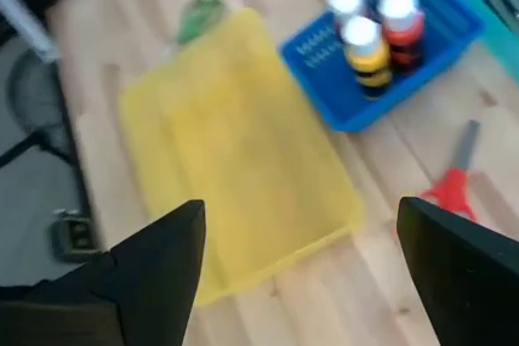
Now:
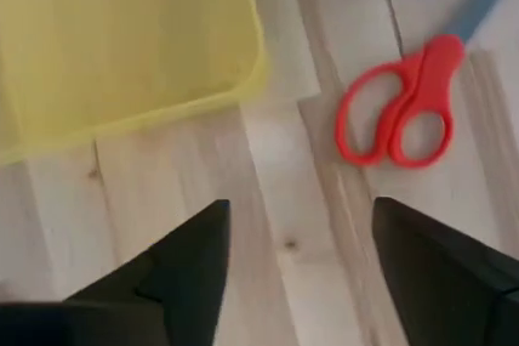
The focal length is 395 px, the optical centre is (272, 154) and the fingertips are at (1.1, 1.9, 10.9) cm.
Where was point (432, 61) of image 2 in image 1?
[450, 183]
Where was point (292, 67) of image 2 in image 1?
[374, 204]
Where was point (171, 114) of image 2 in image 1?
[314, 247]
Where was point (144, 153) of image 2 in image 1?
[302, 274]
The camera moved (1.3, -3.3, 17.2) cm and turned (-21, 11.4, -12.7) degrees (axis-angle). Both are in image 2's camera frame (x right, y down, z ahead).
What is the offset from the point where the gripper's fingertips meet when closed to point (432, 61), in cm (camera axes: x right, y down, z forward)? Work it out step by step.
Same point in image 1: (450, 183)
Lens distortion: small
With the camera's turn undone = (450, 183) rotated by (21, -11.4, 12.7) degrees = (371, 68)
Shift in x = 371 - 432 = -61 px
Pixels from centre = 371 - 272 = 99 px
Depth = (focal length * move right - pixels from centre * move ahead) / shift = (395 * 1.3 - 99 * 17.2) / (-61) = (513.5 - 1702.8) / (-61) = -1189.3 / (-61) = 19.5 cm
Right of the camera = (x - centre x) * depth / focal length = (432 - 272) * 19.5 / 395 = 7.9 cm
Down from the camera = (y - centre y) * depth / focal length = (61 - 154) * 19.5 / 395 = -4.6 cm
Offset = (right, down, depth) - fingertips = (7.9, -4.6, 19.5) - (1.1, 1.9, 10.9) = (6.8, -6.5, 8.6) cm
Between the fingers? no
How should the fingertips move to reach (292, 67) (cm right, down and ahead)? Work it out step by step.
Same point in image 1: (374, 204)
Lens distortion: small
With the camera's turn undone = (374, 204) rotated by (21, -11.4, 12.7) degrees = (297, 71)
Shift in x = 297 - 292 = 5 px, too small to triangulate
Depth by eye ~ 21.1 cm
Right of the camera = (x - centre x) * depth / focal length = (292 - 272) * 21.1 / 395 = 1.1 cm
Down from the camera = (y - centre y) * depth / focal length = (67 - 154) * 21.1 / 395 = -4.6 cm
Offset = (right, down, depth) - fingertips = (1.1, -4.6, 21.1) - (1.1, 1.9, 10.9) = (0.0, -6.5, 10.2) cm
Between the fingers? no
